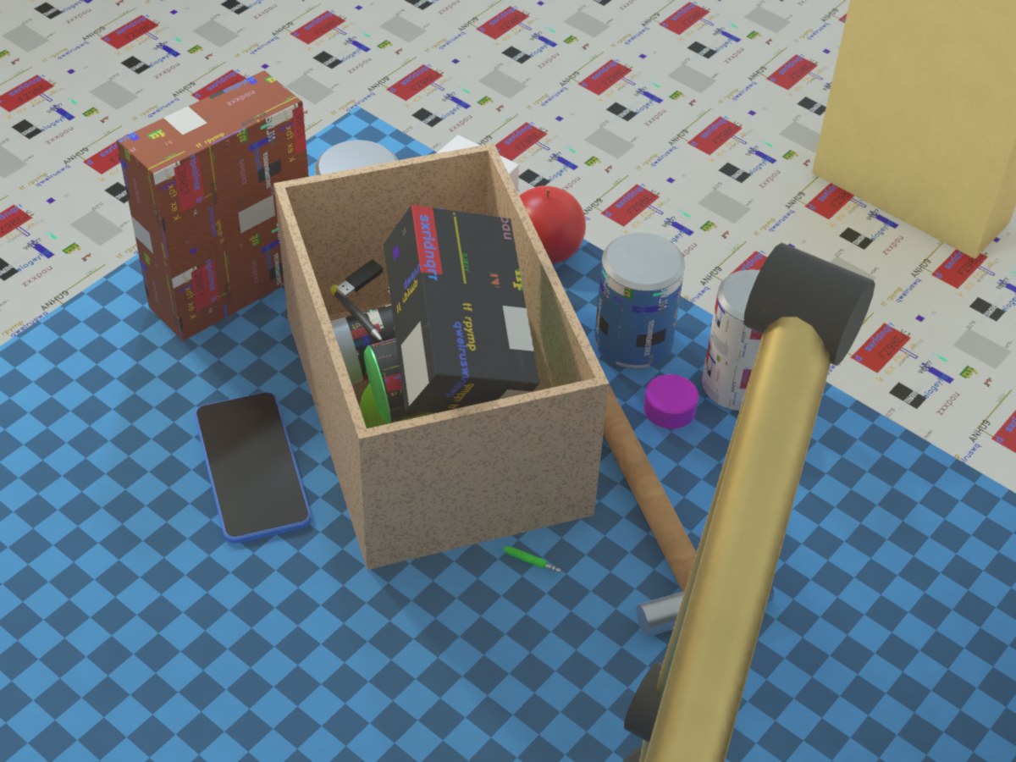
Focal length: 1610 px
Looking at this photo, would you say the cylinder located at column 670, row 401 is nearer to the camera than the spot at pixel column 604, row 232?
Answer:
Yes
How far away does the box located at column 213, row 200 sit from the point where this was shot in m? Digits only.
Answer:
1.42
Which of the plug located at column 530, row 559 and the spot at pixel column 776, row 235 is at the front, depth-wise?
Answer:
plug located at column 530, row 559
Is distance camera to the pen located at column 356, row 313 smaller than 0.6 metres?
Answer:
No
